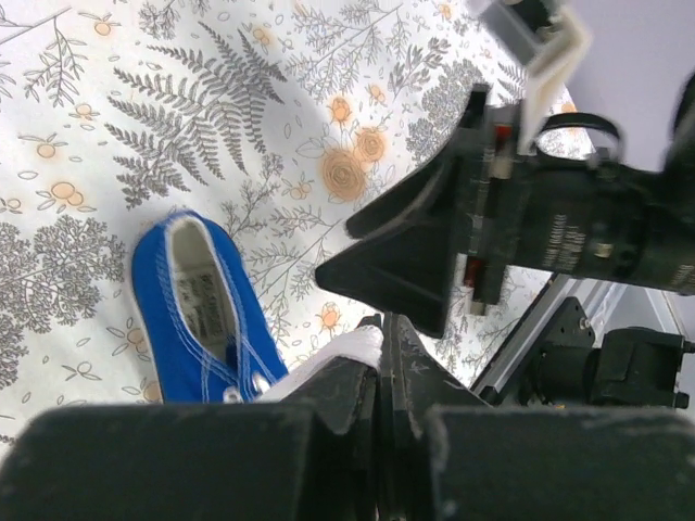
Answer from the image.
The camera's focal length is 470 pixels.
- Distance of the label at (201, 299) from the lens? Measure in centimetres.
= 28.4
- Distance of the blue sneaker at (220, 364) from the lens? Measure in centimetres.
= 27.4
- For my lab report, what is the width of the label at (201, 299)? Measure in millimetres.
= 27
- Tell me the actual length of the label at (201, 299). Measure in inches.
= 1.8
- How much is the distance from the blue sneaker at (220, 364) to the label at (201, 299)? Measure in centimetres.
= 4.2
